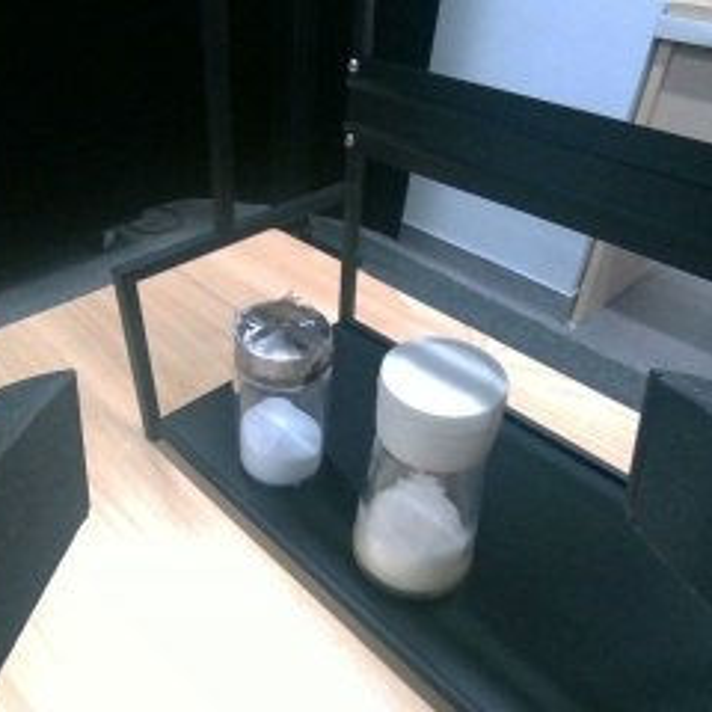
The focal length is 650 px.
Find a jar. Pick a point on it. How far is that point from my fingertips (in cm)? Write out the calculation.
Where the fingertips would meet: at (352, 406), depth ≈ 11.2 cm
Jar: at (443, 378), depth ≈ 28.2 cm
Forward = object depth - fingertip depth = 28.2 - 11.2 = 17.0 cm
Right of the fingertips ≈ 5.4 cm
Down from the fingertips ≈ 0.0 cm
Straight-line distance = √(forward² + right² + down²) = √(17.0² + 5.4² + 0.0²) = 17.8 cm
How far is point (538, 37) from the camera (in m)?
1.472
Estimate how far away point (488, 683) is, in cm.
31.5
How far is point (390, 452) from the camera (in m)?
0.295
